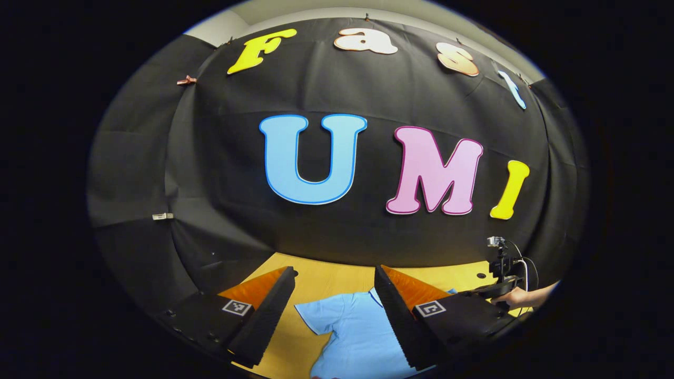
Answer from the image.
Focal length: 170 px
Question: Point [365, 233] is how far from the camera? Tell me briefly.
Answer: 22.2 inches, roughly.

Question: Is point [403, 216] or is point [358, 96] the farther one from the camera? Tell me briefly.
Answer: Point [403, 216], I'd say.

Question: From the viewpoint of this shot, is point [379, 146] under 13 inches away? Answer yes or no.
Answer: no

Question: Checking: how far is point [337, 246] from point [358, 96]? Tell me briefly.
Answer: Roughly 22.9 inches.

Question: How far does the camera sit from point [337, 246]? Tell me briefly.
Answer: 23.7 inches, roughly.

